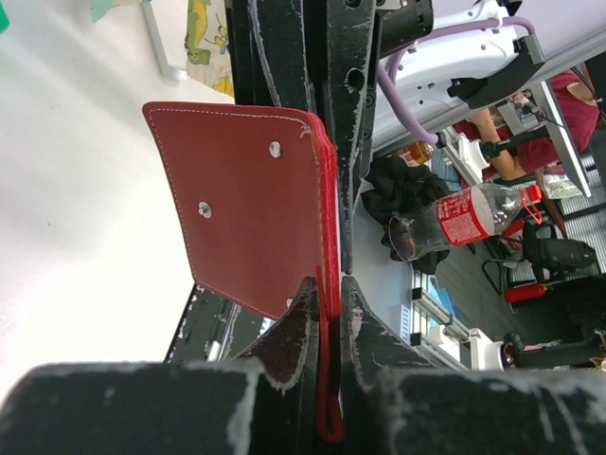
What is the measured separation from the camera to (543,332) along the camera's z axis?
4.108 meters

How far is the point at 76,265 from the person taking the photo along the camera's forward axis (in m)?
0.442

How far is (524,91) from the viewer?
97.5 cm

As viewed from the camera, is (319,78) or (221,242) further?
(221,242)

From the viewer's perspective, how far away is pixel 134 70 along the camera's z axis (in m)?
0.573

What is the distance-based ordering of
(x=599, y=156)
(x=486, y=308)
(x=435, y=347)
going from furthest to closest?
1. (x=599, y=156)
2. (x=486, y=308)
3. (x=435, y=347)

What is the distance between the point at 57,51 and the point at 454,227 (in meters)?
0.682

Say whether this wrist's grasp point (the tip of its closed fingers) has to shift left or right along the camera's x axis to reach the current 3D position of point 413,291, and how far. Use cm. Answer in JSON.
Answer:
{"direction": "right", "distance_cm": 24.7}

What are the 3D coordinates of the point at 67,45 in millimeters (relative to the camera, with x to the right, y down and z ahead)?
(-282, -220, 514)

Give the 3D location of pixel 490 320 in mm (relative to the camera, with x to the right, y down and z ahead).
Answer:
(1705, 846, 3577)

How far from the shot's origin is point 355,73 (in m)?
0.174

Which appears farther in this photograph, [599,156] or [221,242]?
[599,156]

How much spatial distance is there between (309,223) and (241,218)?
0.142 ft

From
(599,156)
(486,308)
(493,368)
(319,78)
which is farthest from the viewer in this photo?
(599,156)

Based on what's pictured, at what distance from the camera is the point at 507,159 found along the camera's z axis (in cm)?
151.1

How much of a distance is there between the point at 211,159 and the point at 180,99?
48.4 centimetres

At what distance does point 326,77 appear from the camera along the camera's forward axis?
0.567 feet

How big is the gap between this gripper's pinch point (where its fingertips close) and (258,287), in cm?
5.2

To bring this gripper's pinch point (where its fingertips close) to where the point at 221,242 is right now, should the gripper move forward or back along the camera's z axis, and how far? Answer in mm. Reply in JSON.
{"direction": "forward", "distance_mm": 51}

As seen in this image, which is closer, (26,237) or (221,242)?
(221,242)

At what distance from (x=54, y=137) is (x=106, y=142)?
0.056 metres

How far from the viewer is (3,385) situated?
370 mm

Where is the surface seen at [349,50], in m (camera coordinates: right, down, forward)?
(0.020, -0.074, 0.169)

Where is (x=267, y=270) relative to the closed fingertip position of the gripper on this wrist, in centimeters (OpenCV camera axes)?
(-2.5, 0.0, 3.1)

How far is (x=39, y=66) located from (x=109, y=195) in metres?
0.160

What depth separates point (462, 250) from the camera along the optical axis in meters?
3.615

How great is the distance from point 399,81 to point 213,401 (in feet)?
1.217
